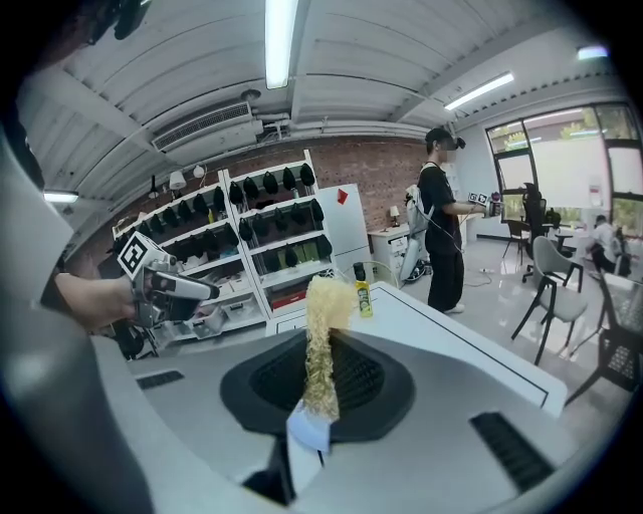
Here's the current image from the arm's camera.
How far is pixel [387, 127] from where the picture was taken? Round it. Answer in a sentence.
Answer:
It's roughly 7 feet from the lens.
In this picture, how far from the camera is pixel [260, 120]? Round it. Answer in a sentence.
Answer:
It's about 5 feet away.
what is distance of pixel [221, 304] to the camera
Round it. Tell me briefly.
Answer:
Estimated at 6 feet.
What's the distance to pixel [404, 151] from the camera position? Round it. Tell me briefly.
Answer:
Looks like 8 feet.
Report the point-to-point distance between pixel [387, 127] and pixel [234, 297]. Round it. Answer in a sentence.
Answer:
The distance is about 12 feet.
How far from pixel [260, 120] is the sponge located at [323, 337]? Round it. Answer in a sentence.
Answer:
They're about 8 feet apart.
